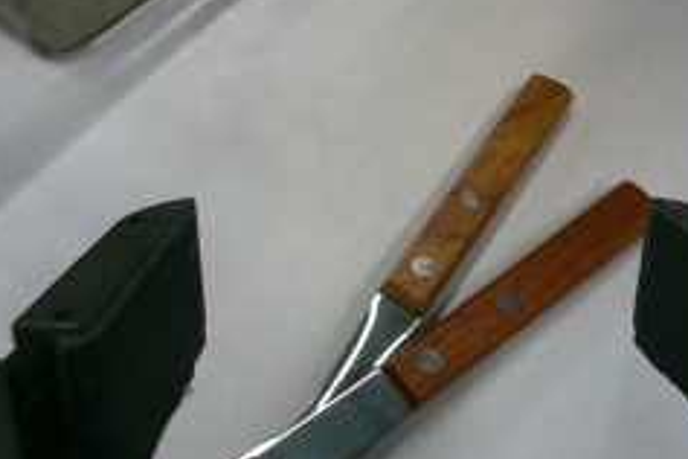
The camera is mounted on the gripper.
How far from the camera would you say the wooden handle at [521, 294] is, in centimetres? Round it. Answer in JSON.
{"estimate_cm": 16}

